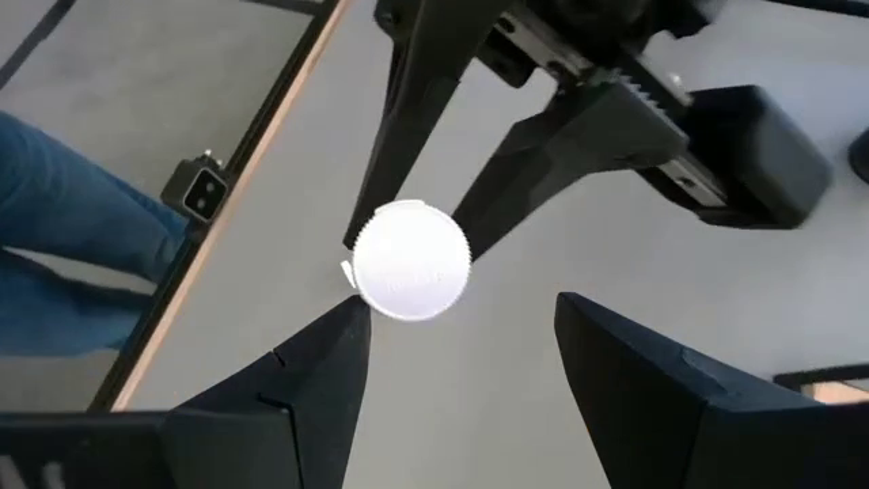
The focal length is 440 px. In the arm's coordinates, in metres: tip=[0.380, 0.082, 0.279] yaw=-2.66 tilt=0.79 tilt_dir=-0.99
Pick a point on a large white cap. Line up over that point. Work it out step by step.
Large white cap: pixel (412, 251)
Spot straight below the gripper: (478, 408)
Error right in the picture: about -0.013 m
Error up in the picture: about 0.009 m
Picture right, in the arm's axes = (cos(yaw), sin(yaw)) = (cos(-2.66), sin(-2.66)) = (-0.886, -0.463)
Picture up, in the arm's axes = (-sin(yaw), cos(yaw)) = (0.463, -0.886)
Move = error right * picture right + error up * picture up = -0.013 * (-0.886, -0.463) + 0.009 * (0.463, -0.886) = (0.016, -0.002) m
Goal = tip + move = (0.380, 0.082) + (0.016, -0.002) = (0.396, 0.080) m
Distance to move = sqrt(0.016^2 + (-0.002)^2) = 0.016 m
Lined up before moving (within 0.02 m)? 0.016 < 0.02, so yes
